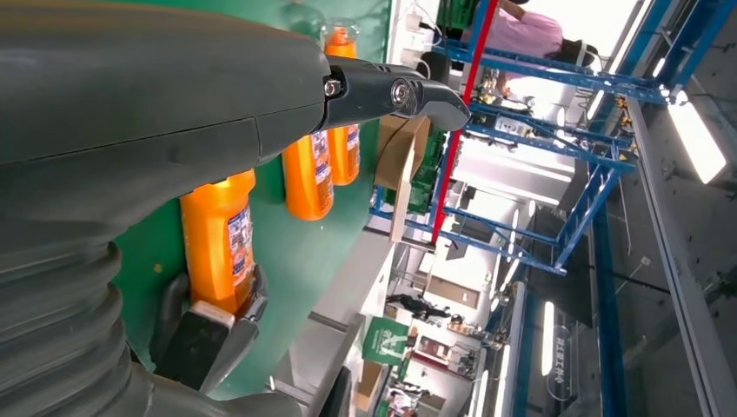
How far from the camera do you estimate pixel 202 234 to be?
1.243 ft

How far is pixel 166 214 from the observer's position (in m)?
0.396

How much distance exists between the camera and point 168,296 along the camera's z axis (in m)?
0.409

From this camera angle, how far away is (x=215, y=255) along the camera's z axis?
0.392 metres
